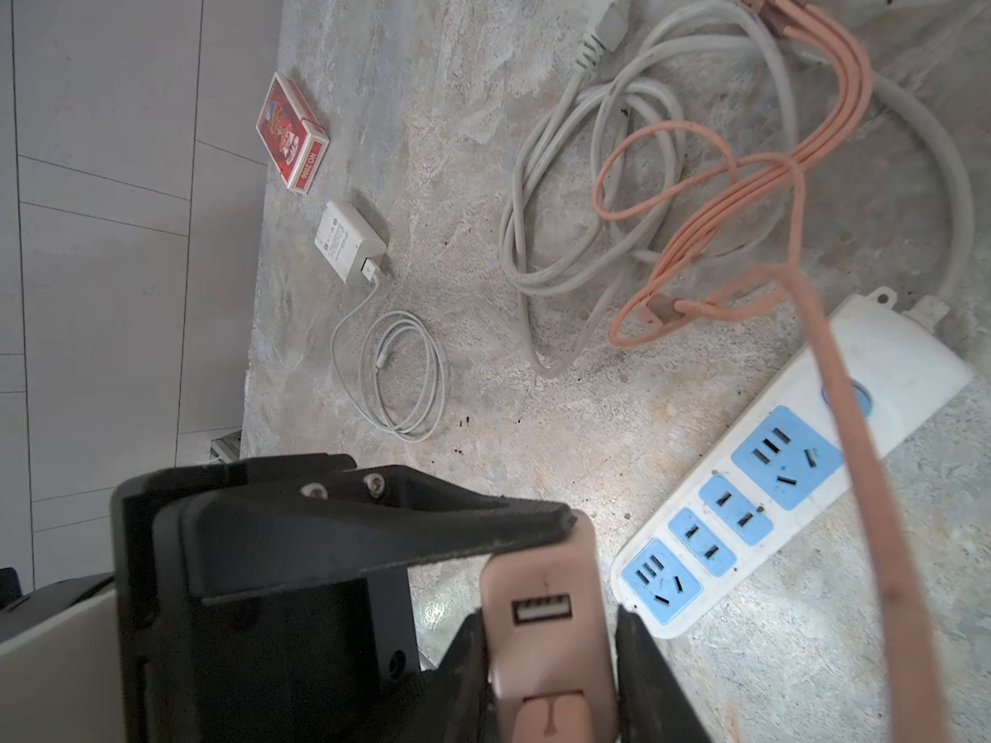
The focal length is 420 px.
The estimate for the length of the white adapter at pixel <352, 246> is 8 cm.
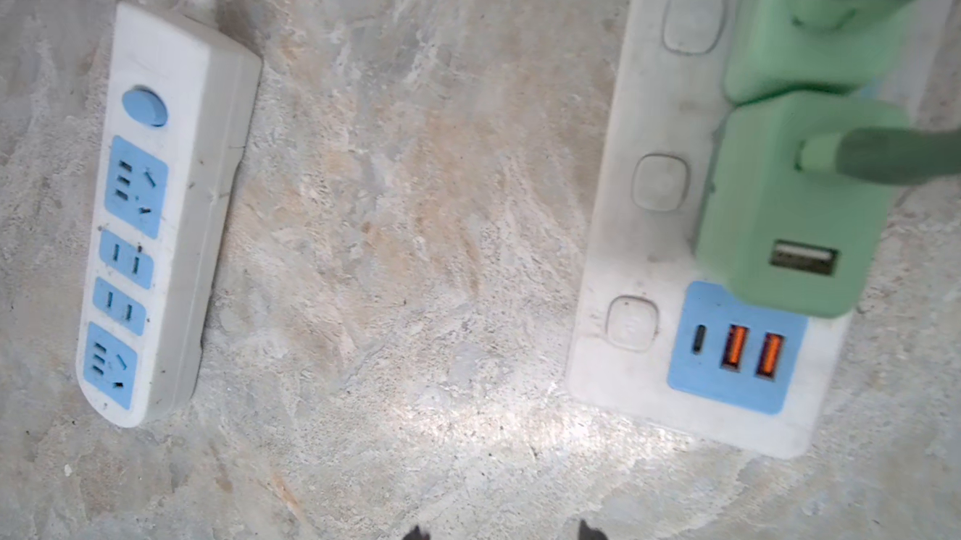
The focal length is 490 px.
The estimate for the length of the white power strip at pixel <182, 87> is 18 cm.
